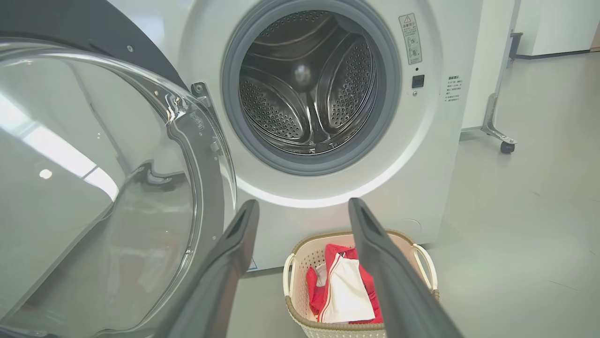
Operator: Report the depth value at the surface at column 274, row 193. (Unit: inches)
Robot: Its depth is about 20.9 inches.
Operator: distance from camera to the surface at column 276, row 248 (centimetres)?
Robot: Roughly 57.5 centimetres.
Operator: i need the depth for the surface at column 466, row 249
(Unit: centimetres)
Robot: Around 70.2 centimetres.
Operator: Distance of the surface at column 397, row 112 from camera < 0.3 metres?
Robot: nope
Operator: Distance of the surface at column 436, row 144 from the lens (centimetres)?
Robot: I'd say 47.2 centimetres.
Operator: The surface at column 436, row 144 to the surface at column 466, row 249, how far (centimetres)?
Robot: About 43.9 centimetres apart.
